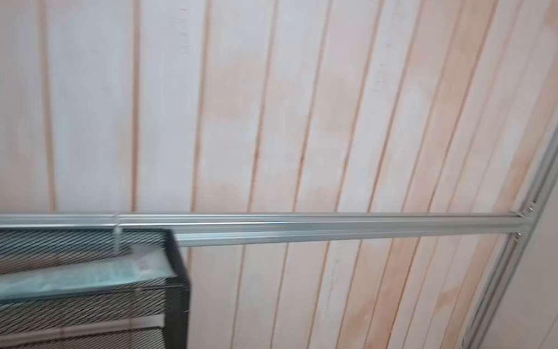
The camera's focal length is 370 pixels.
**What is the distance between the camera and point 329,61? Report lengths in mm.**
506

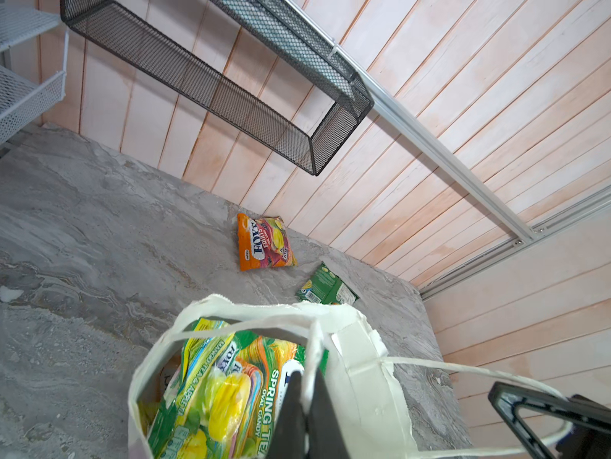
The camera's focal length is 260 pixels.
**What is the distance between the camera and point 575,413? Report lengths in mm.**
165

